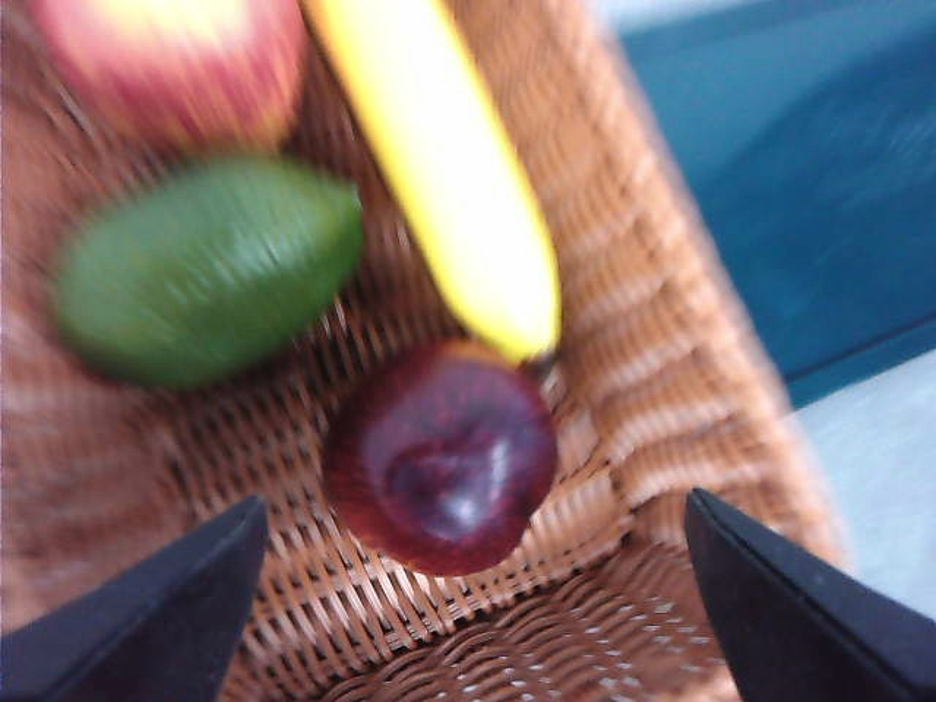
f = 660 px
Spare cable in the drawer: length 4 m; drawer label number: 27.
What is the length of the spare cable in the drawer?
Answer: 4 m
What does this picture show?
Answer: A gripper's two dark fingers reach over a brown woven basket holding a dark red round fruit, a long yellow one, a green one and a red-and-yellow one.
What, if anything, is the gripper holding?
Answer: Nothing; its fingers are open
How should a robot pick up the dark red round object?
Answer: Centre the open fingers on either side of it and close them gently, since its smooth, round surface could slip.
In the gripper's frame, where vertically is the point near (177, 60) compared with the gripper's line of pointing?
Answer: 81 mm up in the wrist view.
